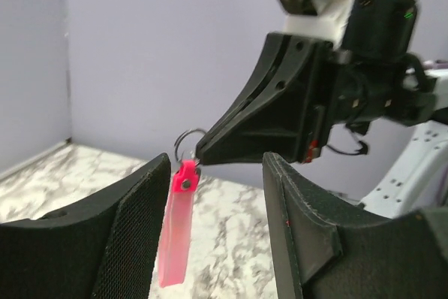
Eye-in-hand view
(1) how far the point at pixel [176, 228] from gripper fingers
(in centimeters) Roughly is fine. Answer in JSON.
Solution: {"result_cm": 9}
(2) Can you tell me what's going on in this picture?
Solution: A robot arm with a pointed black gripper holds a long pink item by a metal ring above a speckled surface, while the open fingers of the camera's own gripper are in the foreground.
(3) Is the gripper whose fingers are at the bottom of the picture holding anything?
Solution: Its fingers are open on either side of a pink item, and it doesn't appear to be gripping it.
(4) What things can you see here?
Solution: black gripper fingers, another robot arm, a pink item with a metal ring, a speckled surface, grey panels
